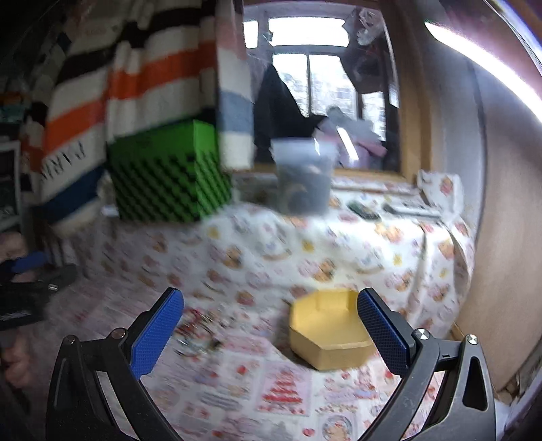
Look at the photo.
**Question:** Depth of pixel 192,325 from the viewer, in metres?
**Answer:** 0.265 m

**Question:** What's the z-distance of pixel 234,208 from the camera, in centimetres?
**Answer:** 33.1 cm

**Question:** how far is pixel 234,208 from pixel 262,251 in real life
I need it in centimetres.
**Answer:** 9.2 cm

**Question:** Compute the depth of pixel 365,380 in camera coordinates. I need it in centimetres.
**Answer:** 16.6 cm

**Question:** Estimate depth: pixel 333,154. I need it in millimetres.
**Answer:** 260 mm

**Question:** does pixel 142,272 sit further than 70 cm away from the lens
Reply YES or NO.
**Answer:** NO

